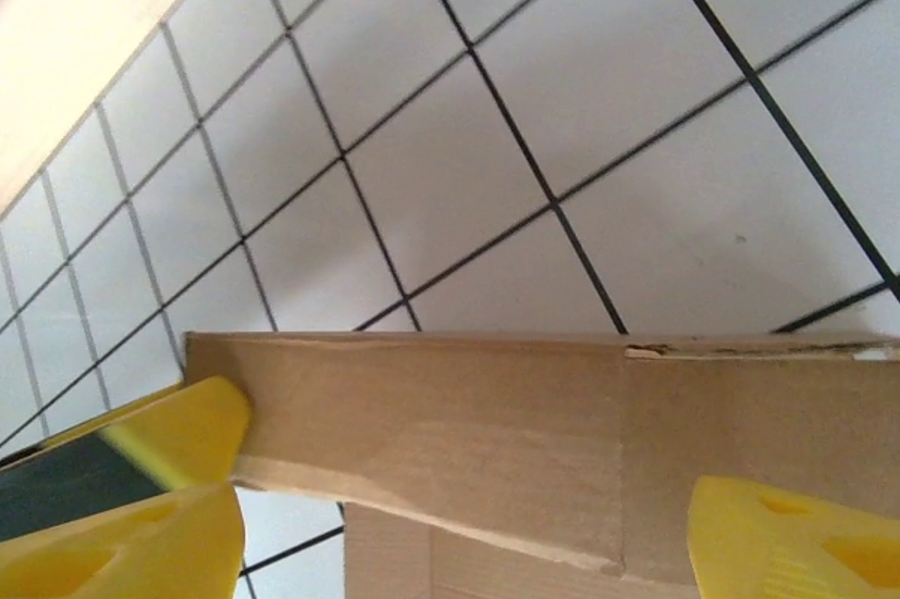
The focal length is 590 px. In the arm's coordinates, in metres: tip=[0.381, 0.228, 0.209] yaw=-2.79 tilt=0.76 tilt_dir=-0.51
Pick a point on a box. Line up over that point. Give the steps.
Box: at (515, 472)
Going straight down, the gripper lands at: (553, 470)
Gap right in the picture ≈ -0.009 m
Gap up in the picture ≈ -0.001 m
Picture right, in the arm's axes = (cos(yaw), sin(yaw)) = (cos(-2.79), sin(-2.79)) = (-0.939, -0.344)
Picture up, in the arm's axes = (-sin(yaw), cos(yaw)) = (0.344, -0.939)
Move = gap right × picture right + gap up × picture up = -0.009 × (-0.939, -0.344) + (-0.001) × (0.344, -0.939) = (0.008, 0.004) m
New position = tip + move = (0.381, 0.228) + (0.008, 0.004) = (0.389, 0.232) m
Distance to move = √(0.008² + 0.004²) = 0.009 m
Lined up before moving (within 0.02 m)? 0.009 < 0.02, so yes
